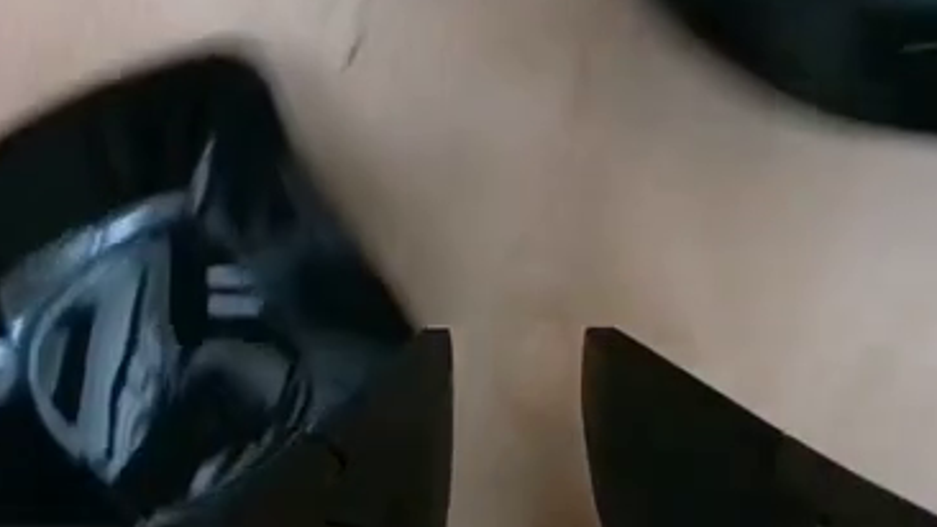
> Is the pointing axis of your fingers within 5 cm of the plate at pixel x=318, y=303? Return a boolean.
True
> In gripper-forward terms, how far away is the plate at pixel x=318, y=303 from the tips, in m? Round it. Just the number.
0.01
